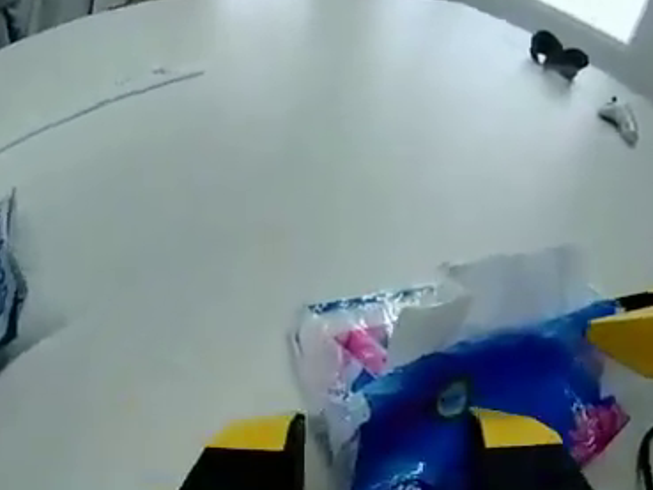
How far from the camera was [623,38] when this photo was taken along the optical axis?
1.305 metres

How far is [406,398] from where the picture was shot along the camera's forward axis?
0.356 ft

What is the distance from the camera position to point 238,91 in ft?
1.053

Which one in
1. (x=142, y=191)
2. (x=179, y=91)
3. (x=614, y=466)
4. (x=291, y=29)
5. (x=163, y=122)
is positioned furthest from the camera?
(x=291, y=29)

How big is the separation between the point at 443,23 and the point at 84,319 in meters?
0.948

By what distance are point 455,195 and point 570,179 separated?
0.156 m

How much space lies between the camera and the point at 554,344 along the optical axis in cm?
12.9

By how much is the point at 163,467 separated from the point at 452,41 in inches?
30.12

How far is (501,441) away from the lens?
8.2 centimetres

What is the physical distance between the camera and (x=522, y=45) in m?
0.854

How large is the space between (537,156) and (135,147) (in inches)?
13.94

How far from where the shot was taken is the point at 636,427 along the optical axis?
13.0 cm

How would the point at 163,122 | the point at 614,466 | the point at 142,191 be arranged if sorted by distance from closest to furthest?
the point at 614,466 → the point at 142,191 → the point at 163,122

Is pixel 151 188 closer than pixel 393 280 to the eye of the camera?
No

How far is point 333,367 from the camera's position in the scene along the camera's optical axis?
13.6 cm

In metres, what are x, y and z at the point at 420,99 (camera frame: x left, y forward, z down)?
(-0.095, 0.362, -0.152)

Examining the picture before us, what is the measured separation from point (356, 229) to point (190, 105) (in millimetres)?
195

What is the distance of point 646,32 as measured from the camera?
1.177m

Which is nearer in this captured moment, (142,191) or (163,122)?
(142,191)

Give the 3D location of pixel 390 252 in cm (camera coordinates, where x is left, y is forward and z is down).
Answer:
(-3.4, 20.0, 0.4)

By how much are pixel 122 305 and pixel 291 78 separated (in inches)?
11.24

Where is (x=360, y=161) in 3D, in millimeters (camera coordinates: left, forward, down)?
(-23, 257, -58)

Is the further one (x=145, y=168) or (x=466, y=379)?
(x=145, y=168)
